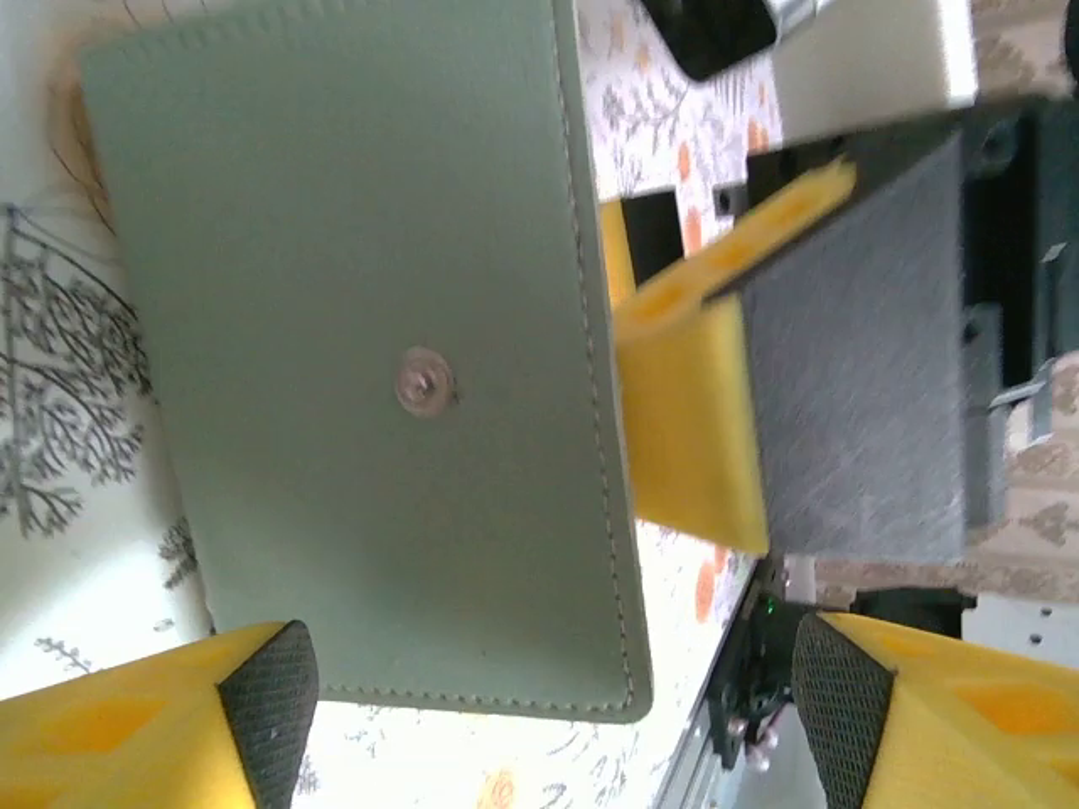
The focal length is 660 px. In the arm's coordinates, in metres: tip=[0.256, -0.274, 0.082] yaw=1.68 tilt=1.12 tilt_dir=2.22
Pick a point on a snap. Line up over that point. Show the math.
Snap: pixel (424, 380)
Going straight down, the gripper lands at: (557, 645)
Offset right in the picture ≈ -0.012 m
Offset up in the picture ≈ 0.039 m
Picture right, in the arm's axes = (cos(yaw), sin(yaw)) = (cos(1.68), sin(1.68)) = (-0.109, 0.994)
Picture up, in the arm's axes = (-sin(yaw), cos(yaw)) = (-0.994, -0.109)
Move = offset right · picture right + offset up · picture up = -0.012 · (-0.109, 0.994) + 0.039 · (-0.994, -0.109) = (-0.037, -0.016) m
Goal = tip + move = (0.256, -0.274) + (-0.037, -0.016) = (0.219, -0.290) m
Distance to move = √((-0.037)² + (-0.016)²) = 0.040 m
Lined up to begin with (within 0.02 m)? 0.040 ≥ 0.02, so no
